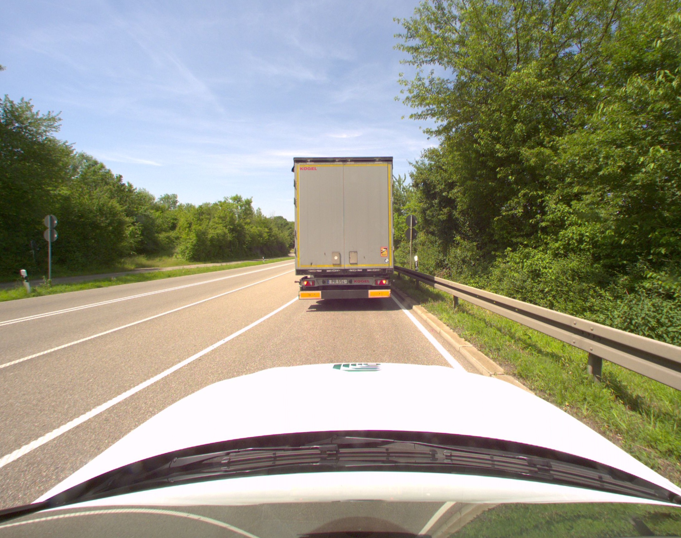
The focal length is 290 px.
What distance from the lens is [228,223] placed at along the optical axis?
5415 cm

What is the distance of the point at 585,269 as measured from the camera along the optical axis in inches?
234

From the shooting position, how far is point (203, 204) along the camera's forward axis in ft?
243

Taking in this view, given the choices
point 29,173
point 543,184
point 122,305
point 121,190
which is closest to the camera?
point 543,184

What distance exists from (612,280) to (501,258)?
4.55 m

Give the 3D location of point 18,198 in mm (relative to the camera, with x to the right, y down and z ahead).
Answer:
(-19733, -4314, 18741)

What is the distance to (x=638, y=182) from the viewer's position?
4264 mm

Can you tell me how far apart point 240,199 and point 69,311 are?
202 feet

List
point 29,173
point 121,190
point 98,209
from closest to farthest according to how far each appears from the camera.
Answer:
point 29,173, point 98,209, point 121,190

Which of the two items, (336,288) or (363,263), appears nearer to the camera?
(363,263)

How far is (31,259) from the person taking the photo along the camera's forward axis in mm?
19991

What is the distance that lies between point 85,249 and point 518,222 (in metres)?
30.7

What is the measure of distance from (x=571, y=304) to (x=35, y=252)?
94.4 ft

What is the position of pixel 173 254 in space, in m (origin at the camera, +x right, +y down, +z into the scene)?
(-26.17, -2.40, 47.33)

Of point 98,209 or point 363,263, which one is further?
point 98,209

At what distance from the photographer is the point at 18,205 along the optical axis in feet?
63.1

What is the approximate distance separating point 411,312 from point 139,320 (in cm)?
650

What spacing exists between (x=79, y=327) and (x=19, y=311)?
4169 millimetres

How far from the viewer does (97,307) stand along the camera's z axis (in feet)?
29.7

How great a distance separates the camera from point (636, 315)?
432cm

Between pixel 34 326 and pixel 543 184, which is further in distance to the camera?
pixel 543 184

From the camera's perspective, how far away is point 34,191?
61.3 ft

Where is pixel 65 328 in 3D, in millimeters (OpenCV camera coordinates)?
(-5720, 1214, 6482)
